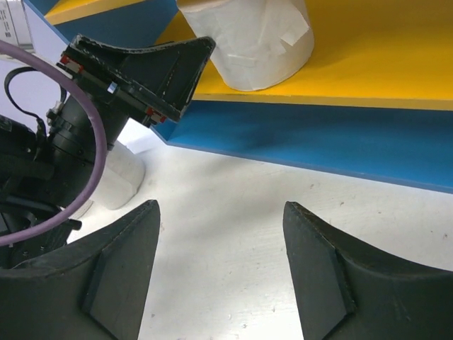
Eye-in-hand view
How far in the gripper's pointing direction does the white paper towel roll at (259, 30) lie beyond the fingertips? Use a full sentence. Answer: Ignoring sideways offset, the white paper towel roll at (259, 30) is ahead of the fingertips along the approach axis by 181 millimetres.
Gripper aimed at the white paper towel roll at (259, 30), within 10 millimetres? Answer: no
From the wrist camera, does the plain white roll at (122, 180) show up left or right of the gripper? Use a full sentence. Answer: To line up with the plain white roll at (122, 180), the gripper must shift left.
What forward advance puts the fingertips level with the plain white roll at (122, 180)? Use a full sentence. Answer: Only counting the approach direction, the plain white roll at (122, 180) is forward of the fingertip plane by 239 millimetres.
